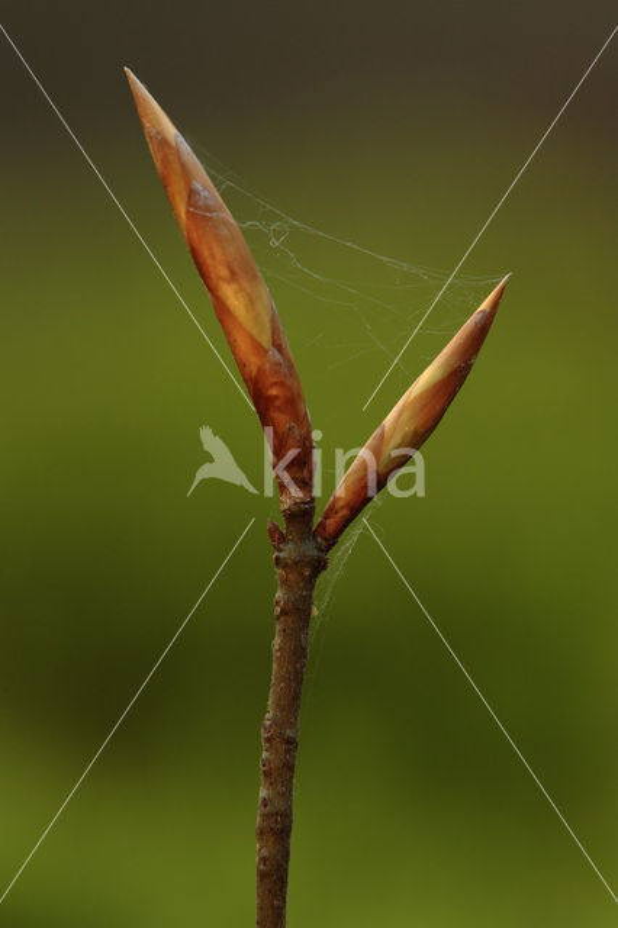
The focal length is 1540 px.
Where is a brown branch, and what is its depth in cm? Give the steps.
Location: (285, 705)
Edges: (267, 925), (302, 505)
Size in pixels = sqrt((302 - 267)^2 + (925 - 505)^2) = 421 px
Actual size ≈ 2.0 cm
Depth = focal length * actual size / size in pixels = 1540 * 2.0 / 421 = 7.3 cm
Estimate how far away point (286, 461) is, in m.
0.07
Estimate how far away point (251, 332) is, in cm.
7.2
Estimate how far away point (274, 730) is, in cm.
7.3
